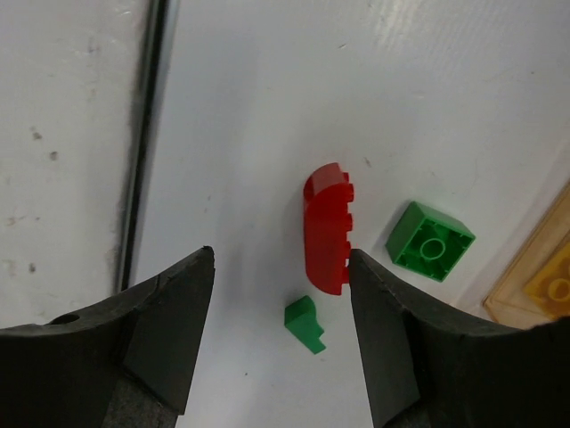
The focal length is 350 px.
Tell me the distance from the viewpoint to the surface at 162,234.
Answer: 21 cm
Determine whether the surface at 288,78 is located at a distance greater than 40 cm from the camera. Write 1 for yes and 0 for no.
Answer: 0
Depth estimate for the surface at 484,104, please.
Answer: 17 cm
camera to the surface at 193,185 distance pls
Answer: 19 cm
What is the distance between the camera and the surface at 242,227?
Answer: 20 cm
